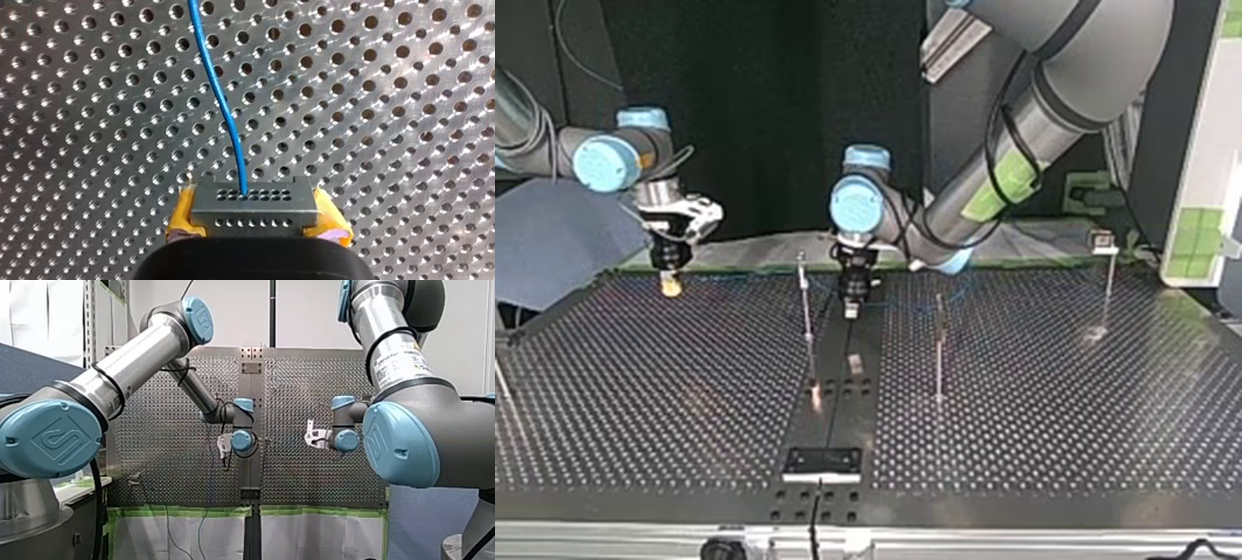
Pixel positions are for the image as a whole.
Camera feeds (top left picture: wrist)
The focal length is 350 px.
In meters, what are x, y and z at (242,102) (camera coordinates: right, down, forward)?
(-0.005, -0.033, 0.247)

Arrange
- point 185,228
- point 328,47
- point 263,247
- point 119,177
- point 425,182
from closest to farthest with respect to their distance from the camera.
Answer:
point 263,247, point 185,228, point 328,47, point 425,182, point 119,177

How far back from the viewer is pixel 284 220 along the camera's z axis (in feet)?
0.371

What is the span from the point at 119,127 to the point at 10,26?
0.318ft

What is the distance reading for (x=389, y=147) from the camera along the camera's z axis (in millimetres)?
252

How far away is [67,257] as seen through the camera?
32.4 centimetres

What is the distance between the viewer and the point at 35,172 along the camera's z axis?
287 mm

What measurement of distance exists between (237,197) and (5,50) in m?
0.230

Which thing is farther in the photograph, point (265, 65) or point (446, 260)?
point (446, 260)

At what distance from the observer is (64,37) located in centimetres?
23.9

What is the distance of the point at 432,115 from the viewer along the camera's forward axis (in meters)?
0.240

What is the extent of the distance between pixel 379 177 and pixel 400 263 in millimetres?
84

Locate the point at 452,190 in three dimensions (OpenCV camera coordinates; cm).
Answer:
(15.1, 3.0, 26.2)

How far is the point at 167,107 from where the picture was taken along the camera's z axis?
0.258 meters

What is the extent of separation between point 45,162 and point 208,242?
0.827ft

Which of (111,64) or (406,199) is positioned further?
(406,199)

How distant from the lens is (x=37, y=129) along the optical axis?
271 millimetres

